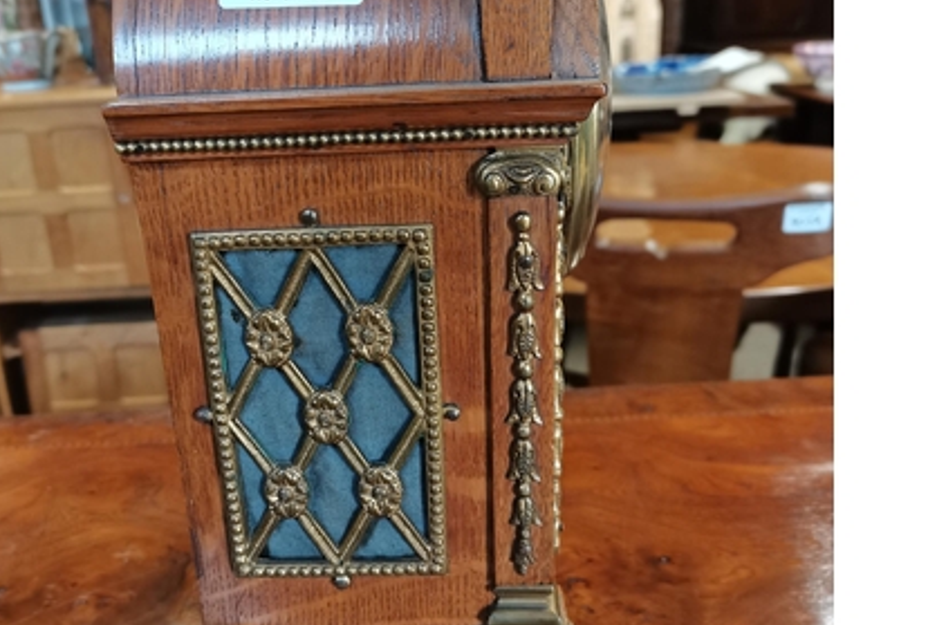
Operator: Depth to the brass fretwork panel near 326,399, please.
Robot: The z-distance from the camera to the brass fretwork panel near 326,399 is 0.551 metres.
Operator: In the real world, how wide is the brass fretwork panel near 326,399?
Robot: In reality, the brass fretwork panel near 326,399 is 0.089 metres wide.
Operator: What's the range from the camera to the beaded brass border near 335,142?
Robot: The image puts the beaded brass border near 335,142 at a depth of 0.512 metres.
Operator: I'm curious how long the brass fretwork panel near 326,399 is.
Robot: Judging from the image, the brass fretwork panel near 326,399 is about 0.139 metres long.
